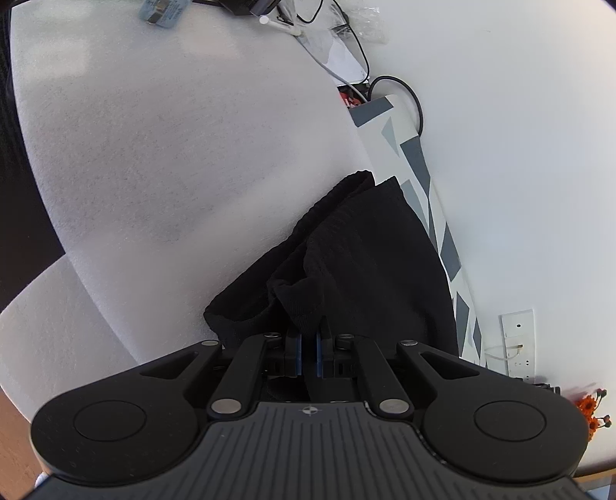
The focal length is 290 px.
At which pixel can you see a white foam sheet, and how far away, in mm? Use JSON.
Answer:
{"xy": [173, 153], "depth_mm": 140}

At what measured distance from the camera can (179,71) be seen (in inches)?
5.59

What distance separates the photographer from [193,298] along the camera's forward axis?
0.480ft

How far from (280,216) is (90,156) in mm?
132

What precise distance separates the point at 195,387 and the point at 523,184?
58.1 centimetres

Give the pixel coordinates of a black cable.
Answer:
[419,110]

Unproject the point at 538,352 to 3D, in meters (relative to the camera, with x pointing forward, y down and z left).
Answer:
(0.575, 0.272, -0.641)

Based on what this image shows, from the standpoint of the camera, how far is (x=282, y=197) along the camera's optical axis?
0.675 feet

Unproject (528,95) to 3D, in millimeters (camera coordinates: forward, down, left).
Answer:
(322, -272, -375)

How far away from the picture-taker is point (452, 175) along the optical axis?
19.10 inches

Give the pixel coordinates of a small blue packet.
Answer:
(161, 9)

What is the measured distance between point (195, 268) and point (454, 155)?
19.49 inches

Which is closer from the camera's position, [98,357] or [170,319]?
[98,357]

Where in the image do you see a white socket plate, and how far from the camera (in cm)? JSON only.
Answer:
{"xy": [517, 342], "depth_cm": 59.3}

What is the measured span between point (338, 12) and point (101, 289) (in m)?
0.489

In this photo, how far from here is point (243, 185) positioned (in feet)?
0.590

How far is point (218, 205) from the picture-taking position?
0.163 m

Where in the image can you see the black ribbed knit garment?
(357, 262)

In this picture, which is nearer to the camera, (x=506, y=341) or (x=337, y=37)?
(x=337, y=37)

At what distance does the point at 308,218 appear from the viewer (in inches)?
8.58

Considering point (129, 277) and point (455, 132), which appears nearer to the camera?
point (129, 277)

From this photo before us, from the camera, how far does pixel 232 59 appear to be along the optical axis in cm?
17.8
